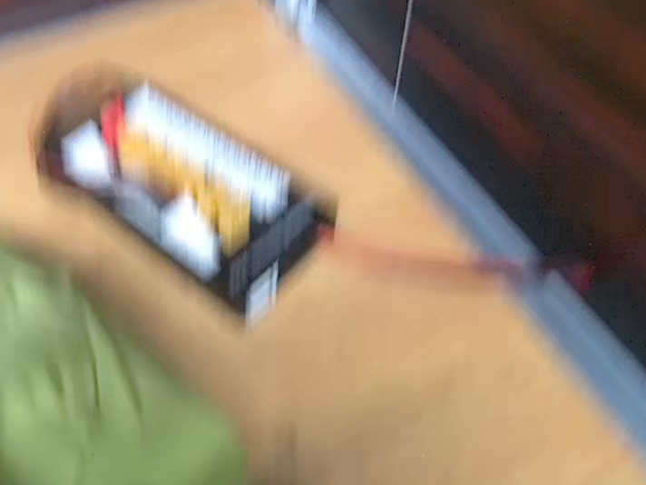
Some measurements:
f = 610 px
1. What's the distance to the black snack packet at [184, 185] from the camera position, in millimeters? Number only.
273
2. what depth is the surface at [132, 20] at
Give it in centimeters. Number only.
38.9
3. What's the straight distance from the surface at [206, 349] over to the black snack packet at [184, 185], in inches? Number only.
2.9
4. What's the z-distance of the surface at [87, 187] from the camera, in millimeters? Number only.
281
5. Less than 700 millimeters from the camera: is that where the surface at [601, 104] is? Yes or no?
Yes
